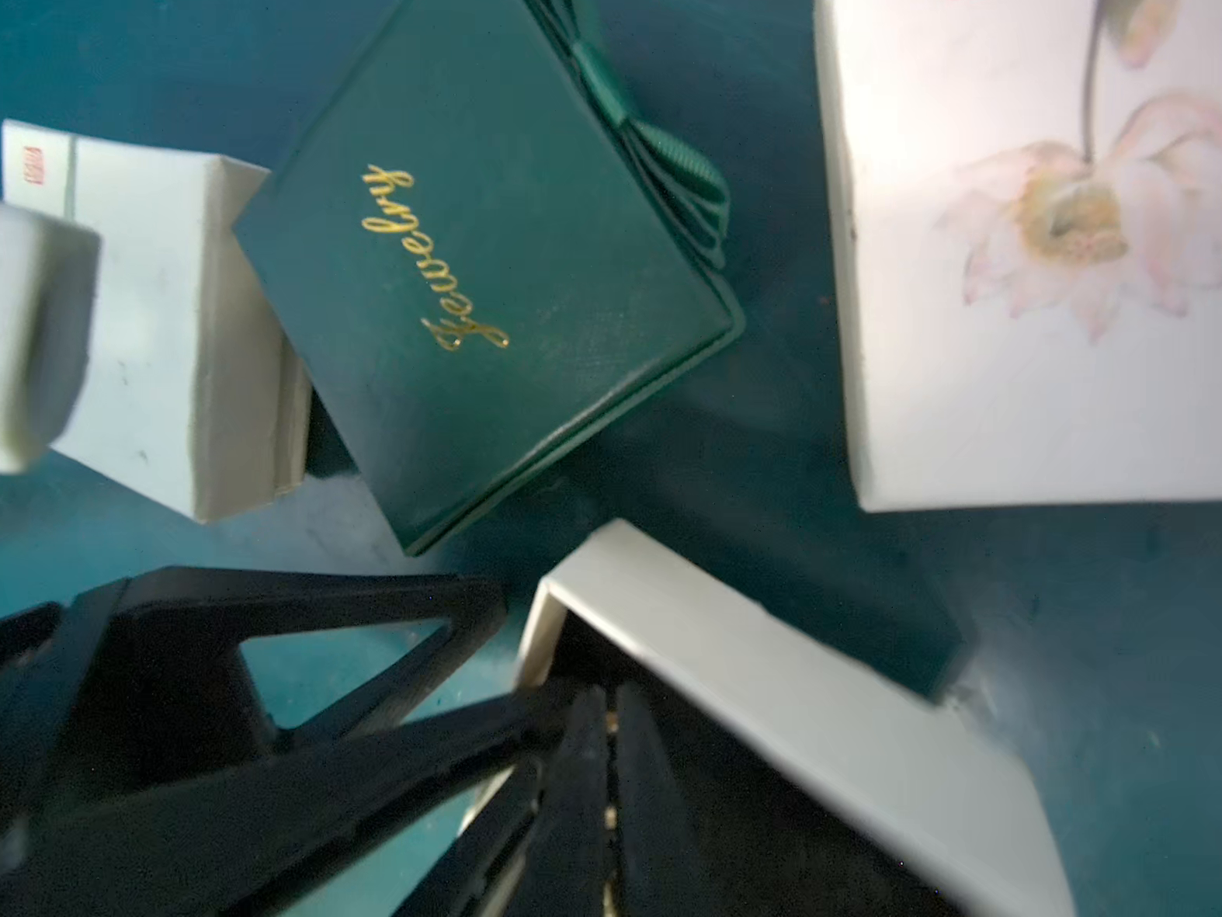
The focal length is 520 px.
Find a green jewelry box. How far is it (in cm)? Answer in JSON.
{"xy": [483, 232], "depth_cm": 9.9}
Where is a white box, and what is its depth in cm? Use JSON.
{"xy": [192, 407], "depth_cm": 13.2}
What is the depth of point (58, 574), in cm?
23.5
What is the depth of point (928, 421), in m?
0.087
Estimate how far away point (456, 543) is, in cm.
15.2
